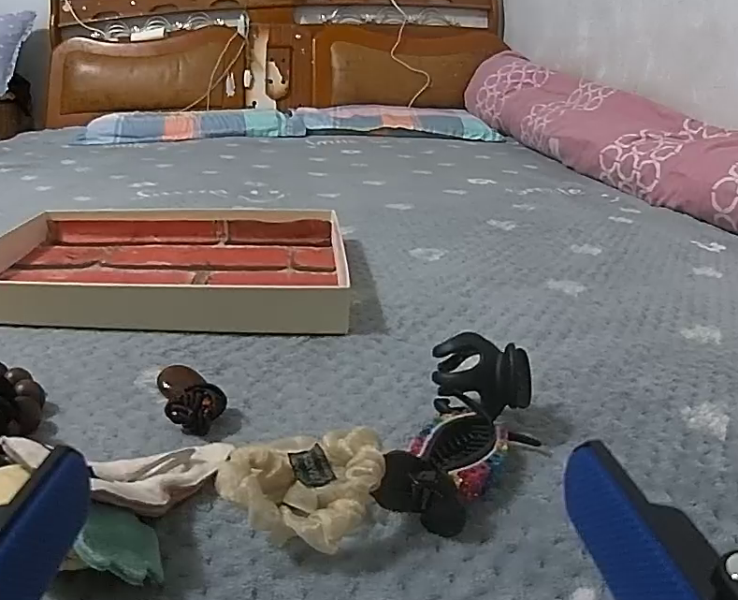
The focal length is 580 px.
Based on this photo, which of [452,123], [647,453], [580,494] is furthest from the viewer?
[452,123]

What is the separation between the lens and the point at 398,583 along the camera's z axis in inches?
7.41

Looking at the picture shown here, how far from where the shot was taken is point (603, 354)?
0.37m

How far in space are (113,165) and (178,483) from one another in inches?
43.84

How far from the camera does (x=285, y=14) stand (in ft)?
6.49

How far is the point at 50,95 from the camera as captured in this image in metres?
1.84

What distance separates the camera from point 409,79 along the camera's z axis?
1978 millimetres

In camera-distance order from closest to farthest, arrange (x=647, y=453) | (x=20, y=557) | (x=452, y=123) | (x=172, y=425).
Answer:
(x=20, y=557), (x=647, y=453), (x=172, y=425), (x=452, y=123)

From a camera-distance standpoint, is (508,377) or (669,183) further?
(669,183)

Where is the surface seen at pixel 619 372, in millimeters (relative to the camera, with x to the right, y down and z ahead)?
(161, 47, 343)

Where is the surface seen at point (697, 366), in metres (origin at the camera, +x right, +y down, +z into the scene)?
(0.222, 0.046, 0.343)

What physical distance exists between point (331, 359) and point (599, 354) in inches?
7.10

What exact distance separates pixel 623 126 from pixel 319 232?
2.766ft

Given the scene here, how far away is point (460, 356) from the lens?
0.31 meters

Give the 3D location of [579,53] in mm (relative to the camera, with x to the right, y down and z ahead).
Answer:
(649, -732, 1550)

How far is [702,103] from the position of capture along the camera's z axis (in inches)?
41.23

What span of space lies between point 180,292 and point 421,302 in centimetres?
18.6

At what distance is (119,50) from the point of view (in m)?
1.87

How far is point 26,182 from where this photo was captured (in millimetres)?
950

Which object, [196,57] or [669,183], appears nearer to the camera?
[669,183]

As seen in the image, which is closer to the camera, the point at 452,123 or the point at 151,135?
the point at 151,135

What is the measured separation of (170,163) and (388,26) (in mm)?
1248

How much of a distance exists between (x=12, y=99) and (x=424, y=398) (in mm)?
2123
